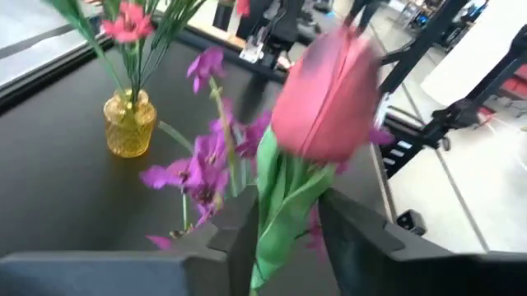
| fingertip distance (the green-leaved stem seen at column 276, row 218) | 1.2cm |
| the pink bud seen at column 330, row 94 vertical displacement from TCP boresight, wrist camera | up 4.4cm |
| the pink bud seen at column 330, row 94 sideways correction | right 0.9cm |
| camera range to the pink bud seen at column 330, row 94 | 8.0cm |
